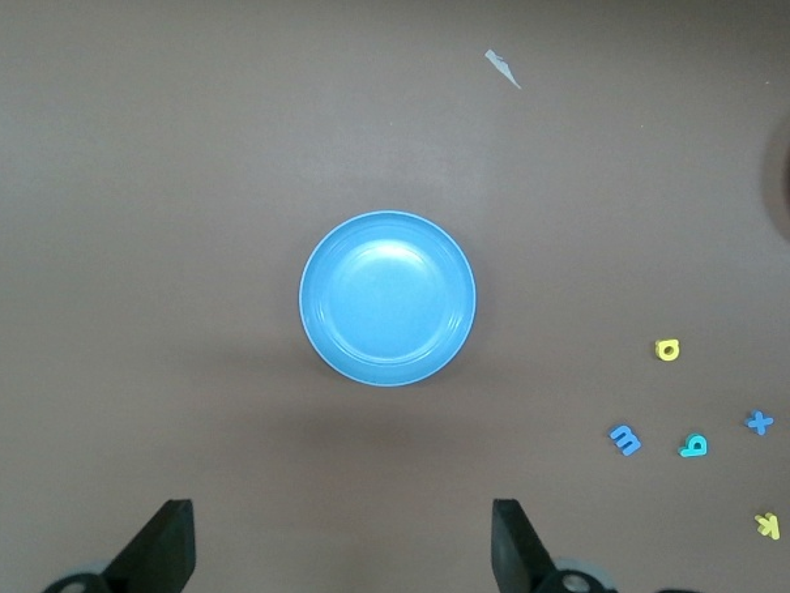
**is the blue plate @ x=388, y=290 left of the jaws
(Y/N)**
N

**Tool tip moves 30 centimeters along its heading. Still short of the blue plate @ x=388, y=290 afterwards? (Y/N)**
Y

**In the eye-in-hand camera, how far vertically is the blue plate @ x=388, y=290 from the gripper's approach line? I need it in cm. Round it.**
According to the wrist camera, the blue plate @ x=388, y=290 sits relative to the claw's center line at 6 centimeters up.

